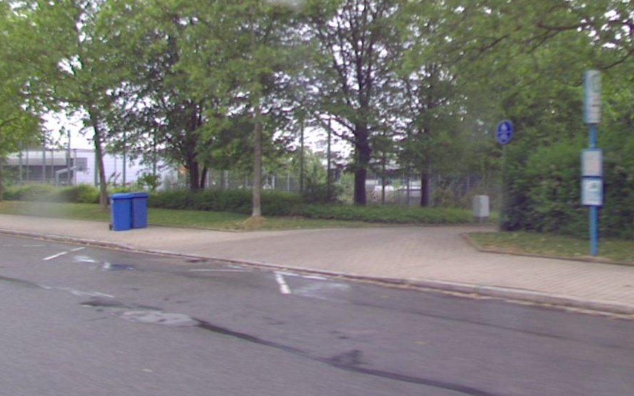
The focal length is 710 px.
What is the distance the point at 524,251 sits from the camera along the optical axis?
45.8ft

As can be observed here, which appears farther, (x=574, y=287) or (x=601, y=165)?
(x=601, y=165)

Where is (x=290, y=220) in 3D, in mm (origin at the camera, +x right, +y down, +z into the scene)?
(-818, 713, 23322)

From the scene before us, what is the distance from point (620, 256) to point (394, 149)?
1254cm

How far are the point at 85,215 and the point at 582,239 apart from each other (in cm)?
1972

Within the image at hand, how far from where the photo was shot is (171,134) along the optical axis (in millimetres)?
27624

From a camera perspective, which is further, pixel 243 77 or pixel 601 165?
pixel 243 77

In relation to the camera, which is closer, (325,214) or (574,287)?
(574,287)

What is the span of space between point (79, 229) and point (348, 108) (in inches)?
366

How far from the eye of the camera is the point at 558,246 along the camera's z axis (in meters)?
14.1

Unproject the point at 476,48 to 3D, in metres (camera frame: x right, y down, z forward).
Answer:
(3.84, -3.49, 16.62)

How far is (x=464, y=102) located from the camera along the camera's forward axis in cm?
3167

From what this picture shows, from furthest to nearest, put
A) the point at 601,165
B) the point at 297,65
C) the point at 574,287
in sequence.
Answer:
the point at 297,65, the point at 601,165, the point at 574,287

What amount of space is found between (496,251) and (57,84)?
68.0 ft

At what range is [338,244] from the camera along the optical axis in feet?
53.2

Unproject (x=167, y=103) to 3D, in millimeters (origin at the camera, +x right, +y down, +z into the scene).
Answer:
(-6515, -4050, 31669)

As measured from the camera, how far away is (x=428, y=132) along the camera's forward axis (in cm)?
2743

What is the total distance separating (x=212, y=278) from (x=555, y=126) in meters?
31.0

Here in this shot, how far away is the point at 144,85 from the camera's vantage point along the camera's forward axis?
88.3 feet

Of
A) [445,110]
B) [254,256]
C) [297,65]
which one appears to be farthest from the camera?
[445,110]

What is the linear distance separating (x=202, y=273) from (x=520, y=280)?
528cm

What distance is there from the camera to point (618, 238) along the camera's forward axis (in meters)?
14.3

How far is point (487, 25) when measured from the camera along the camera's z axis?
52.7 feet
